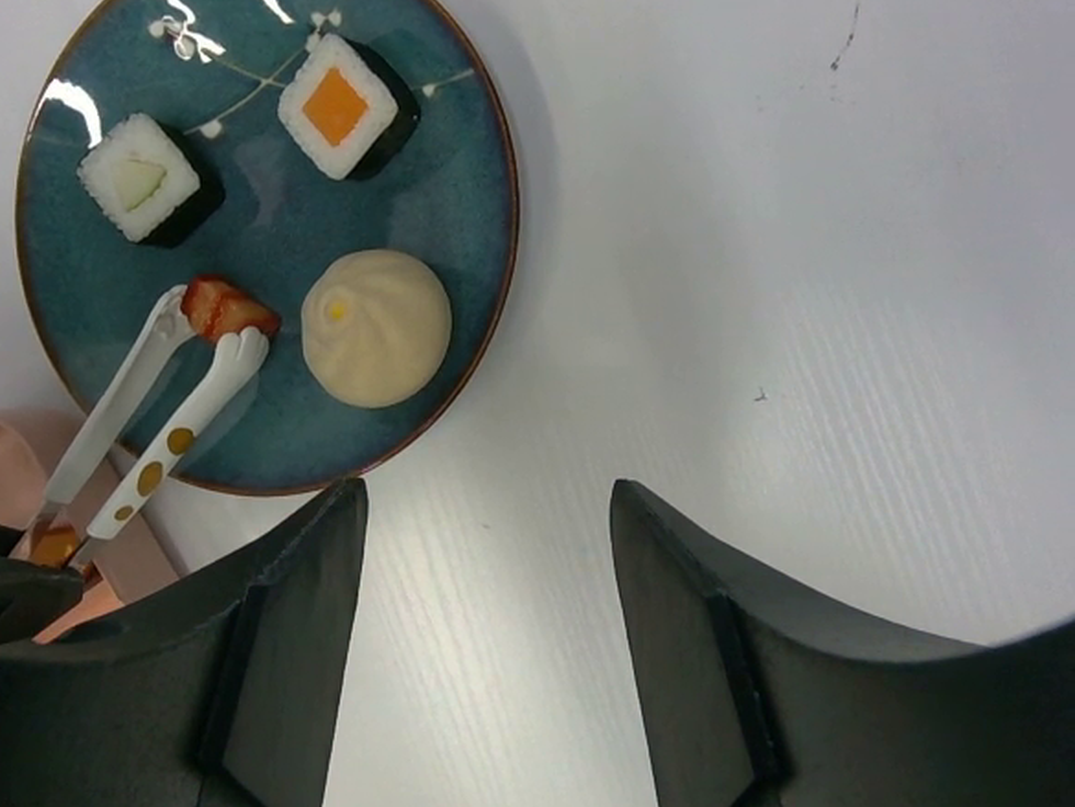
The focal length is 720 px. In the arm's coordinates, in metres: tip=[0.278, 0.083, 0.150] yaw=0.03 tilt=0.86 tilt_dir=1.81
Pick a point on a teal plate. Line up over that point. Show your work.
Teal plate: at (239, 13)
Spot straight below the gripper: (576, 439)
Gap right in the picture ≈ -0.128 m
Gap up in the picture ≈ 0.170 m
Picture right, in the arm's axes = (cos(yaw), sin(yaw)) = (cos(0.03), sin(0.03)) = (1.000, 0.030)
Picture up, in the arm's axes = (-sin(yaw), cos(yaw)) = (-0.030, 1.000)
Move = gap right × picture right + gap up × picture up = -0.128 × (1.000, 0.030) + 0.170 × (-0.030, 1.000) = (-0.133, 0.166) m
Target = tip + move = (0.278, 0.083) + (-0.133, 0.166) = (0.145, 0.249) m
Length of the move = √((-0.133)² + 0.166²) = 0.213 m
Lined up before the move (within 0.02 m)? 0.213 ≥ 0.02, so no
